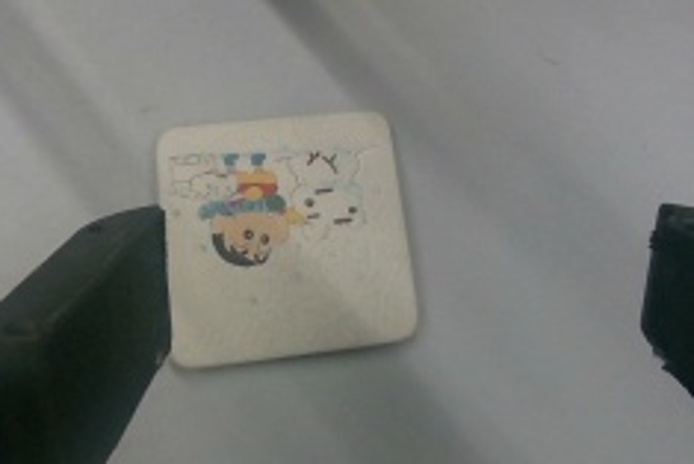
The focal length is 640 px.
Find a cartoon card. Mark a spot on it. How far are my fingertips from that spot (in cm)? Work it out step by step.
Where the fingertips would meet: at (401, 240), depth ~ 11.2 cm
Cartoon card: at (279, 187), depth ~ 16.0 cm
Forward = object depth - fingertip depth = 16.0 - 11.2 = 4.8 cm
Right of the fingertips ~ -2.7 cm
Down from the fingertips ~ -1.0 cm
Total distance = sqrt(forward**2 + right**2 + down**2) = sqrt(4.8**2 + (-2.7)**2 + (-1.0)**2) = 5.6 cm
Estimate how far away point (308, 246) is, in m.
0.157
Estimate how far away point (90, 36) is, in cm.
16.5
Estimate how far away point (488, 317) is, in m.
0.159
